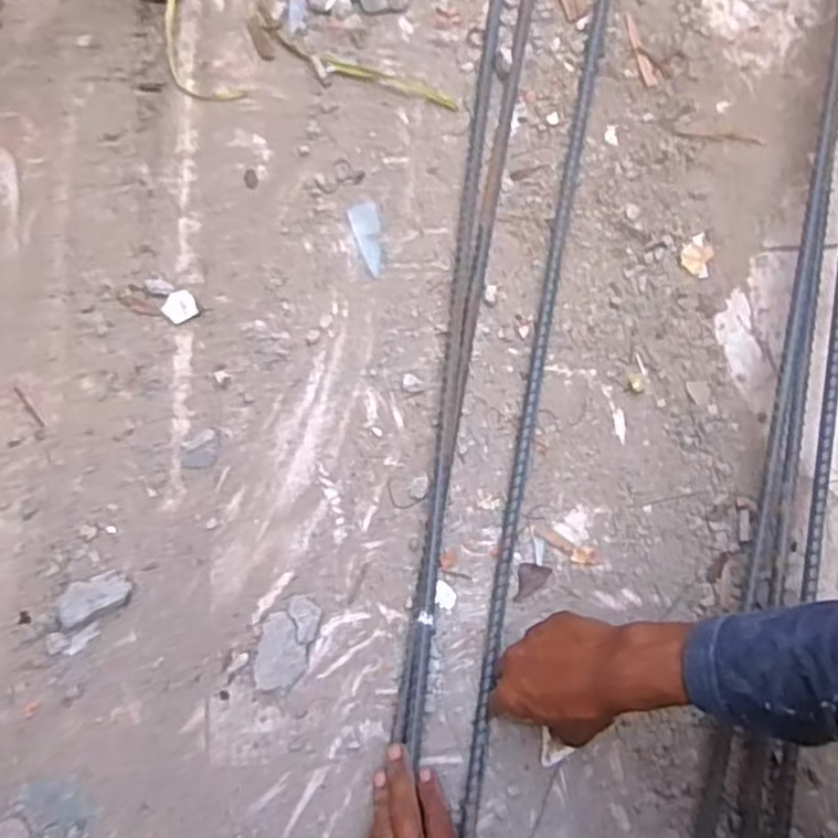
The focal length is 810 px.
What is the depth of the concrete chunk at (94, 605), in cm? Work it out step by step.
Opposite edges: (57, 623), (129, 580)
Physical span ~ 6.4 cm
Span in pixels = sqrt((129 - 57)**2 + (623 - 580)**2) = 84 px
Depth = focal length * physical span / span in pixels = 810 * 6.4 / 84 = 61.7 cm
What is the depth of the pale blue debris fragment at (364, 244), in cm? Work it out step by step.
Opposite edges: (360, 203), (377, 278)
Physical span ~ 6.7 cm
Span in pixels = sqrt((377 - 360)**2 + (278 - 203)**2) = 77 px
Depth = focal length * physical span / span in pixels = 810 * 6.7 / 77 = 70.5 cm
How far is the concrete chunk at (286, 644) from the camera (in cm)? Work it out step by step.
Opposite edges: (301, 595), (268, 693)
Physical span ~ 7.9 cm
Span in pixels = sqrt((301 - 268)**2 + (693 - 595)**2) = 103 px
Depth = focal length * physical span / span in pixels = 810 * 7.9 / 103 = 62.1 cm
